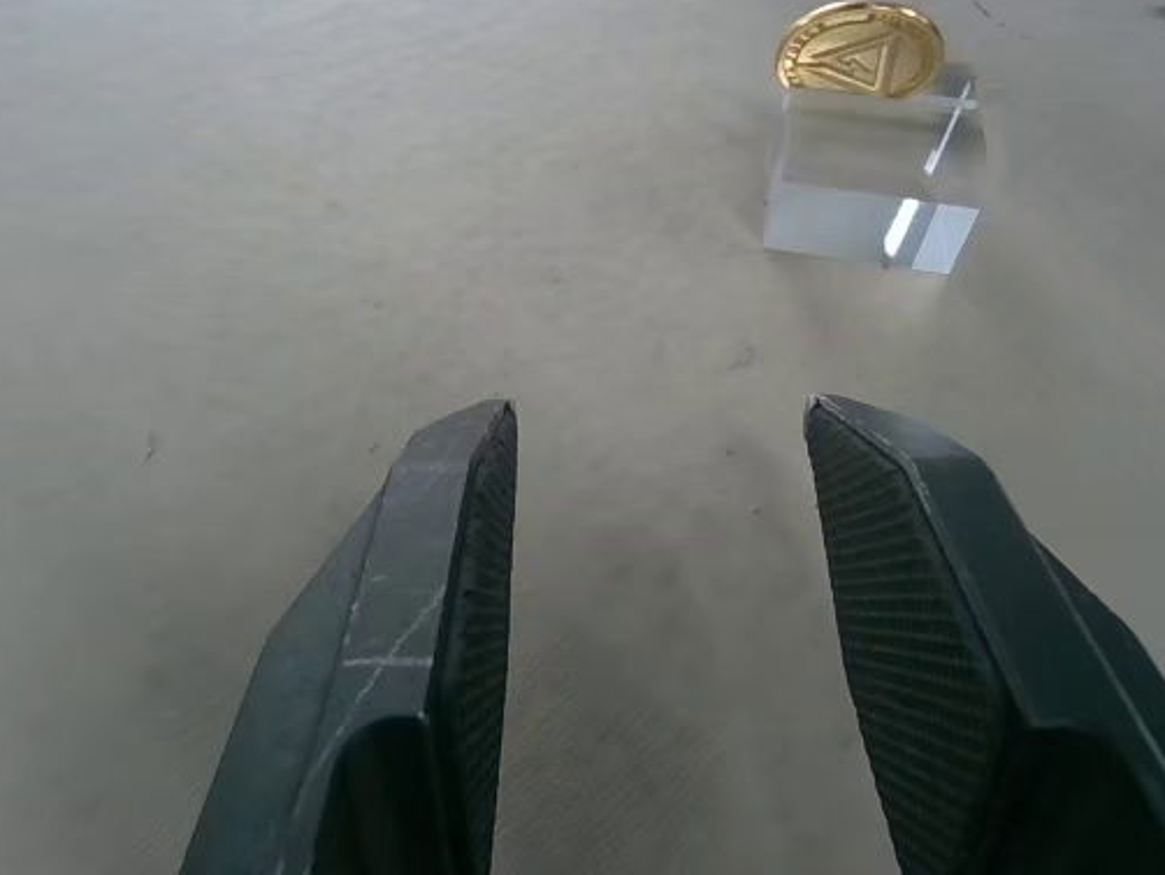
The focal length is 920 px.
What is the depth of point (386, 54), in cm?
18.8
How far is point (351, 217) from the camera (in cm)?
15.8
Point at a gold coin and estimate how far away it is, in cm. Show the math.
Location: (848, 47)
Edge pixels: (784, 39), (943, 55)
Span in the image = sqrt((943 - 784)**2 + (55 - 39)**2) = 160 px
Real span ~ 2.8 cm
Depth = focal length * real span / span in the image = 920 * 2.8 / 160 = 16.1 cm
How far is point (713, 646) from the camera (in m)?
0.107
